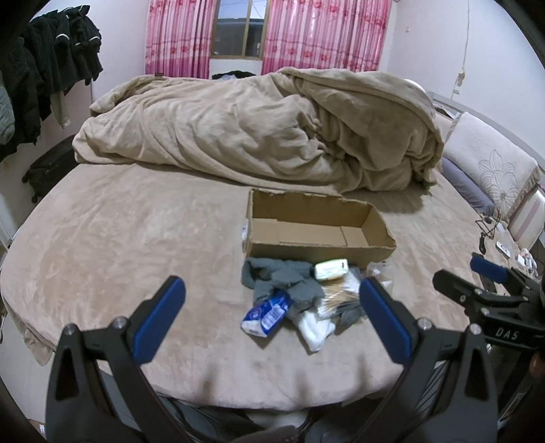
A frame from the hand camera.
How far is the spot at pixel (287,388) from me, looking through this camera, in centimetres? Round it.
20 centimetres
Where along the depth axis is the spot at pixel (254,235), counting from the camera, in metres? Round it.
0.37 metres
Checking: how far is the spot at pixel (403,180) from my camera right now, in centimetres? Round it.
59 centimetres
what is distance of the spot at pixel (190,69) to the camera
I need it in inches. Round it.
79 inches
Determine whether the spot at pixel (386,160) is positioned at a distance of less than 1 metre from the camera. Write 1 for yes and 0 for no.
1
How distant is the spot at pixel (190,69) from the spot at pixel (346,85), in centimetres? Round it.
260 centimetres
